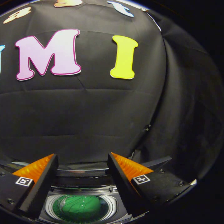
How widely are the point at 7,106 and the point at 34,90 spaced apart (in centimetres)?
22.9

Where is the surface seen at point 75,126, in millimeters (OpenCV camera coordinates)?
(-223, 101, 594)

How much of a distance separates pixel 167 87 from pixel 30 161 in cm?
134.5

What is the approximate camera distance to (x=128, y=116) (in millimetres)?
704

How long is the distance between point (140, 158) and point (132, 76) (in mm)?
831

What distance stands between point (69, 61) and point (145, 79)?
47.9 cm

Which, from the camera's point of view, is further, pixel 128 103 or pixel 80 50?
pixel 128 103

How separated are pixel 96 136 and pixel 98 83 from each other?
0.402 metres

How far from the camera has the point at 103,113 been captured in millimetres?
626

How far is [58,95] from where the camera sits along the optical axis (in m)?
0.475

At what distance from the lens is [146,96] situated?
0.689m

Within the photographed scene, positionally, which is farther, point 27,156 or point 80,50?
point 27,156

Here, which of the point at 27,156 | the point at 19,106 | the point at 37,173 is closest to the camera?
the point at 37,173

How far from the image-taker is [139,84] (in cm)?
62.8

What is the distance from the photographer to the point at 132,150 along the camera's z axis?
36.39 inches

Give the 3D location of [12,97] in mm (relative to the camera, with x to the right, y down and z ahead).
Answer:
(-546, -110, 362)

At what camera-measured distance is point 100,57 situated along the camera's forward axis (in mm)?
466

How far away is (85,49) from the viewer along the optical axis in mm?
420

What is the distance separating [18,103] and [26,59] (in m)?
0.297

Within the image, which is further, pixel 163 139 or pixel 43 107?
pixel 163 139

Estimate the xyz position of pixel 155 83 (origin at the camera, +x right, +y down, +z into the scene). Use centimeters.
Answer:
(32.7, -23.0, 66.8)

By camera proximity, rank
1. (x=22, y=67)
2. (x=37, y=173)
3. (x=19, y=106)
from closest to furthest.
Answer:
(x=37, y=173) < (x=22, y=67) < (x=19, y=106)

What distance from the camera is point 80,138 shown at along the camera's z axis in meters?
0.648
